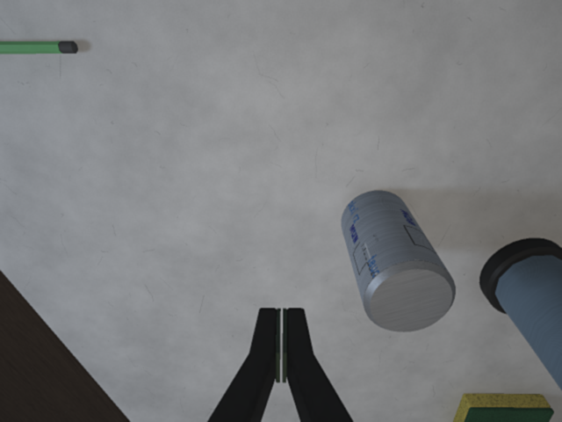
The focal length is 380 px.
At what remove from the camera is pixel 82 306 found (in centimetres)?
43.3

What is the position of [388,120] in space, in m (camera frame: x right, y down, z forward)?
(0.094, -0.079, 0.335)

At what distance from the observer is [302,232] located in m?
0.388

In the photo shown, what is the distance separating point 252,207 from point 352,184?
0.099 m

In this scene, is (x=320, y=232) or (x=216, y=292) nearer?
(x=320, y=232)

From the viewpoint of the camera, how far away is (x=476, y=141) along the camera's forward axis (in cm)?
34.4

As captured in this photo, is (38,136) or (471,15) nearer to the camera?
(471,15)

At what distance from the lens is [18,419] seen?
1.564 m

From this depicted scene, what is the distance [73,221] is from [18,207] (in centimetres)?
5.1

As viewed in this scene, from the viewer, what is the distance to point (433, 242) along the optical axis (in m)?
0.394

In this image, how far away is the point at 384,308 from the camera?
0.276 meters

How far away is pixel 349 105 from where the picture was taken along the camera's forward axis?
328mm

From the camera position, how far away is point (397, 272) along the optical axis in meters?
0.261

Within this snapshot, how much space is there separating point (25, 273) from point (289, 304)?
0.943 feet

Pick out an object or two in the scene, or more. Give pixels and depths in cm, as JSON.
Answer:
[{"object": "pencil", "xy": [38, 47], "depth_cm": 29.8}, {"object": "can", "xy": [395, 264], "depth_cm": 26.3}, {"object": "sponge", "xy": [503, 408], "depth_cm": 48.5}]

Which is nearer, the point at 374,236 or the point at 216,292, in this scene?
the point at 374,236

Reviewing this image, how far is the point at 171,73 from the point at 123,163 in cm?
9.6

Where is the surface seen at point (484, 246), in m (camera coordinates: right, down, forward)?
(0.211, 0.037, 0.397)
